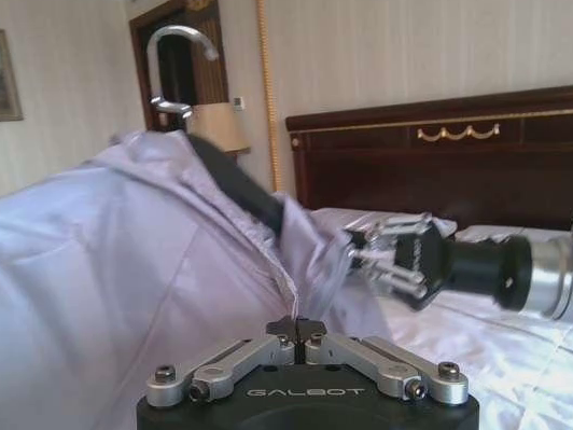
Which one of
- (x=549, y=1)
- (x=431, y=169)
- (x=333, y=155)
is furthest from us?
(x=333, y=155)

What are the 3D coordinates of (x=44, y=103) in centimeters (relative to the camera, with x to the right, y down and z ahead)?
(-183.5, -84.2, 316.0)

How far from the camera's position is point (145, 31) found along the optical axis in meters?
3.484

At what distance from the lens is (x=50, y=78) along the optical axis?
124.92 inches

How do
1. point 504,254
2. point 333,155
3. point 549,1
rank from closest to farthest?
point 504,254
point 549,1
point 333,155

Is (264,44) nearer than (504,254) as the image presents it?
No

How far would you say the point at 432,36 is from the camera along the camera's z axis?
6.294 ft

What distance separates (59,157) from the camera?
10.704 feet

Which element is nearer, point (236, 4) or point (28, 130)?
point (236, 4)

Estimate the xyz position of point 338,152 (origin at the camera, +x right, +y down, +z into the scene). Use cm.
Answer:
(28.2, -33.8, 233.4)

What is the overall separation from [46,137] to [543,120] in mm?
3214

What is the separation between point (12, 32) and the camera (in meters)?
2.973

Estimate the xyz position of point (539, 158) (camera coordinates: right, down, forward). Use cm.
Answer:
(99.0, -21.9, 170.2)

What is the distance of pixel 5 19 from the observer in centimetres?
294.2

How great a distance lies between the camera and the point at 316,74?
2.384m

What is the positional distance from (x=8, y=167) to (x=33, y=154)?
204 millimetres

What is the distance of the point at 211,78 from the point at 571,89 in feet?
7.015

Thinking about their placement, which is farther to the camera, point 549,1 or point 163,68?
point 163,68

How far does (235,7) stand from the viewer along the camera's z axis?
268.7 cm

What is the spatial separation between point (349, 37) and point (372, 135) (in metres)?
0.514

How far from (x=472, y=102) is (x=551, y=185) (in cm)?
45.6

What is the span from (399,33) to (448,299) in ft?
4.516

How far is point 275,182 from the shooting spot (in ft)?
9.104
